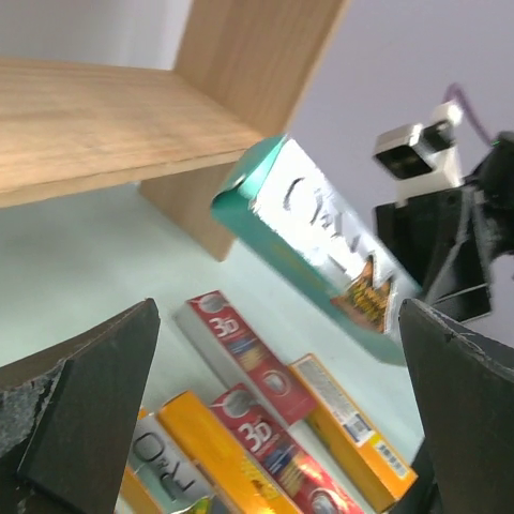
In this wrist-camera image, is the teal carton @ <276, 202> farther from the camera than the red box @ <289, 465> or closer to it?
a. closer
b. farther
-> a
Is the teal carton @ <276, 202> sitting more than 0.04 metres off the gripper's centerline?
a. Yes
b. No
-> b
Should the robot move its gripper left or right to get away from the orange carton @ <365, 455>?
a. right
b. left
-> b
